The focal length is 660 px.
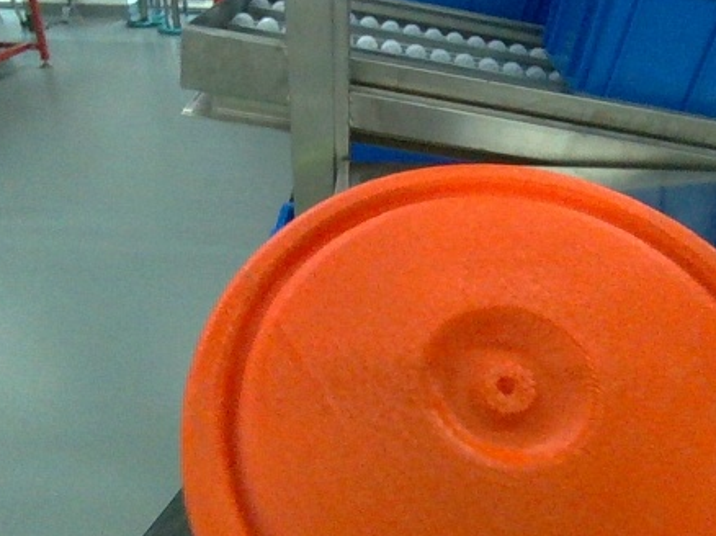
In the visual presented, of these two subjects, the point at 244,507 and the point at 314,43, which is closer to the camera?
the point at 244,507

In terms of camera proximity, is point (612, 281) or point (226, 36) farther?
point (226, 36)

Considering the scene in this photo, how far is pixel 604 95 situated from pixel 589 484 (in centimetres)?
82.3

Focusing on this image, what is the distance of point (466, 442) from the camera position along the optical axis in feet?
0.223

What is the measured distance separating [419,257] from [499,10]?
4.113 ft

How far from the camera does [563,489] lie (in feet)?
0.214

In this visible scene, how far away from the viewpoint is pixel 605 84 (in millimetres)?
802

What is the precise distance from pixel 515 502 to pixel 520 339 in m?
0.017

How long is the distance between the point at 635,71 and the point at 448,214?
82.2 cm

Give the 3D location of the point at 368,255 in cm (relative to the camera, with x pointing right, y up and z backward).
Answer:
(0.1, 0.1, -7.2)

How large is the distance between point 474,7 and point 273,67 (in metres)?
0.604

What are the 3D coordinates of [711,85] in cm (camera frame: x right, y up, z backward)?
(43.0, 22.3, -78.7)

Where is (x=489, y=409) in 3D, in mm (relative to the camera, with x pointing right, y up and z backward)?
(14, -15, -68)

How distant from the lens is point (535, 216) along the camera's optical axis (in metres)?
0.072

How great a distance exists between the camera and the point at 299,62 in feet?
2.296

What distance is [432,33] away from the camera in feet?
3.576

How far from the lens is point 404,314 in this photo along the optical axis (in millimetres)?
71

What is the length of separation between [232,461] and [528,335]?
3.3 centimetres

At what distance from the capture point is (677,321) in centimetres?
6.8

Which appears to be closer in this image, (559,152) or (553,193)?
(553,193)

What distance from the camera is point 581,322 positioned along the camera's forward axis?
6.9 cm
